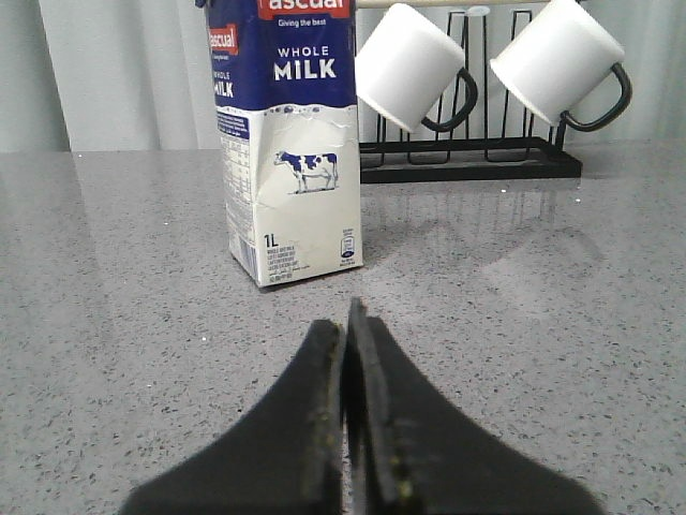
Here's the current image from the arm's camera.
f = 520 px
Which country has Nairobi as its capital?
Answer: Nairobi is the capital of Kenya.
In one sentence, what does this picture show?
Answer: A carton of whole milk stands on a speckled grey countertop, with white mugs on a black rack behind it and a dark gripper in the foreground.
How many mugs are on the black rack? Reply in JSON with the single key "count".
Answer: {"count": 2}
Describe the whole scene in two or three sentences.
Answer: A speckled grey countertop stretches across the view, with a dark, pointed gripper reaching in from the bottom edge. A blue and white milk carton with a picture of a cow stands on the counter. Behind it, white mugs with black handles sit tilted on a black wire rack in front of a pale wall.
What's the camera depth reading for the milk carton at pixel x=287, y=140?
Answer: 30.5 cm
